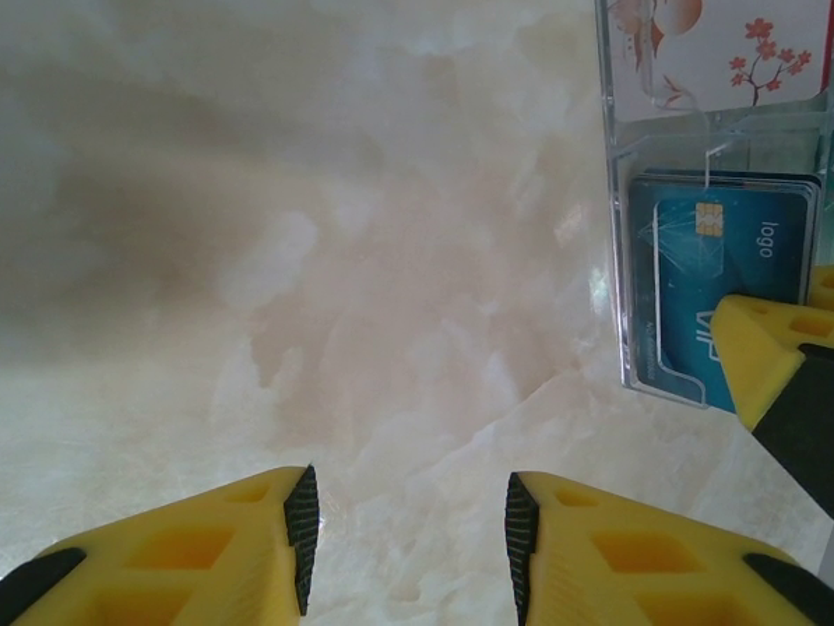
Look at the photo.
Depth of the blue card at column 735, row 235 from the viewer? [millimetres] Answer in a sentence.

The camera depth at the blue card at column 735, row 235 is 178 millimeters.

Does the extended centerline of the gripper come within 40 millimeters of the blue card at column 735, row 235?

No

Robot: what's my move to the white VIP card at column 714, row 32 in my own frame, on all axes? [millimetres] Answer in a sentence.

The gripper-frame move from the fingertips to the white VIP card at column 714, row 32 is 86 millimeters right, 71 millimeters up and 104 millimeters forward.

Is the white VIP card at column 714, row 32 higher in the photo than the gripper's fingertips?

Yes.

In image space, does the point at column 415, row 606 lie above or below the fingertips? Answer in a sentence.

The point at column 415, row 606 appears below the fingertips in the picture.

